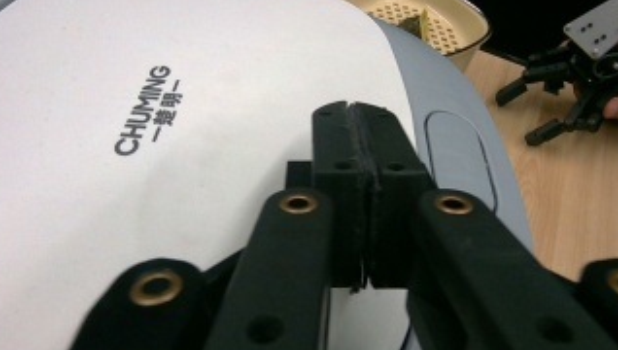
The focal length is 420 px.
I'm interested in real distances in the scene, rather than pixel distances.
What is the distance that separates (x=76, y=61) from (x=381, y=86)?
0.101 m

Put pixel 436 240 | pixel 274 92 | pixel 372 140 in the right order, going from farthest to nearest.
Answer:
pixel 274 92, pixel 372 140, pixel 436 240

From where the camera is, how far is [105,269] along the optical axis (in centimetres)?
9.2

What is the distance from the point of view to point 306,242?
0.068 m

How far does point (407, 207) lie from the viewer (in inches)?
3.29

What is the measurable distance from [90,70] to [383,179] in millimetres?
106

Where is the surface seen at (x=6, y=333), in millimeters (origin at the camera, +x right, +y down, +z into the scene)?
(-59, 31, 86)

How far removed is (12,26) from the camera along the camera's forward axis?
145mm

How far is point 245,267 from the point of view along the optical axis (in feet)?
0.207

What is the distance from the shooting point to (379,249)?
0.086m

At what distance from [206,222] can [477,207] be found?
0.061 m

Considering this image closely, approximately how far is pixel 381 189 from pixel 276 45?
8.8 centimetres

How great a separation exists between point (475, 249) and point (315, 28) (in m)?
0.119

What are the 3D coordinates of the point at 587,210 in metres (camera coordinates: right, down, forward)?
(0.297, 0.038, 0.440)

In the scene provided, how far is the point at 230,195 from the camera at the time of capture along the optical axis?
0.107 metres

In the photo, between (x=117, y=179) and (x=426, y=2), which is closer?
(x=117, y=179)

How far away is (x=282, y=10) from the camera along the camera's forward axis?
0.164 m

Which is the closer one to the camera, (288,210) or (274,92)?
(288,210)

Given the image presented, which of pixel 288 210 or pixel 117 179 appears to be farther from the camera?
pixel 117 179

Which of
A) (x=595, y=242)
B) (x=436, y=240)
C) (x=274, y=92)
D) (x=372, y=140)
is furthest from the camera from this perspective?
(x=595, y=242)

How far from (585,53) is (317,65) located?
0.416 meters

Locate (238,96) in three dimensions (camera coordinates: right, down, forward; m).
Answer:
(-0.022, -0.025, 0.134)

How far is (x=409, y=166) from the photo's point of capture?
84 millimetres
